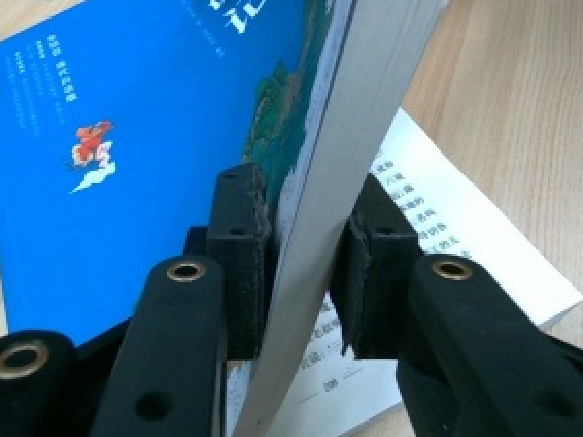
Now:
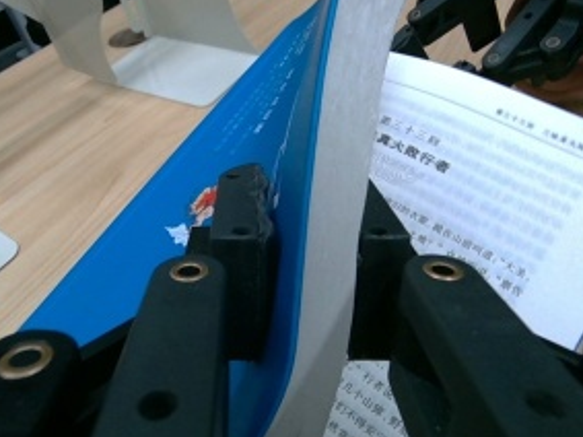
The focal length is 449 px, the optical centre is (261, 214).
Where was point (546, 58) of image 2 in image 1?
moved
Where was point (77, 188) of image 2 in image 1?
out of view
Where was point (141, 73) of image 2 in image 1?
out of view
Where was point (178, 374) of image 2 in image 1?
on the gripper
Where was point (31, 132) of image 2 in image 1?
out of view
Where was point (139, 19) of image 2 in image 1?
out of view
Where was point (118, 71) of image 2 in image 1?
out of view
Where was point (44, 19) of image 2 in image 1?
out of view
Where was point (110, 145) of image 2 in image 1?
out of view
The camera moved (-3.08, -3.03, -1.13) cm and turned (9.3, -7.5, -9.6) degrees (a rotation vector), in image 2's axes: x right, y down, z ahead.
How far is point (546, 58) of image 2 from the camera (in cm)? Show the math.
Same point in image 1: it moved, so can't triangulate
Depth ≈ 18.7 cm
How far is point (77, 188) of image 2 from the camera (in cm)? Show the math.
Same point in image 1: out of view, so can't triangulate
Depth ≈ 31.0 cm
